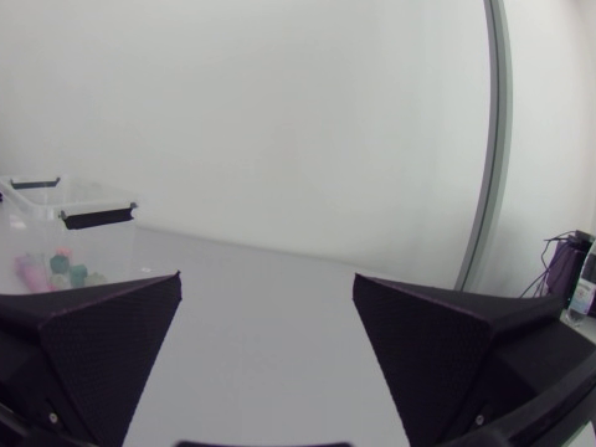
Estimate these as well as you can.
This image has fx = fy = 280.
**Give me the range from the camera to pixel x=424, y=282.**
902 mm, roughly.

**distance from camera to pixel x=355, y=417?**
It's about 266 mm away.

**I need the actual distance from pixel x=340, y=258 to pixel x=379, y=54, not the on-screen one.**
About 636 mm, straight-line.

**What's the distance from my viewpoint to pixel x=250, y=354?**
Roughly 354 mm from the viewpoint.

**Does pixel x=410, y=35 appear deeper in the image than pixel x=276, y=323? Return a boolean.**
true

**Determine the distance from pixel x=250, y=354 to pixel x=424, y=282.**
Around 744 mm, point to point.

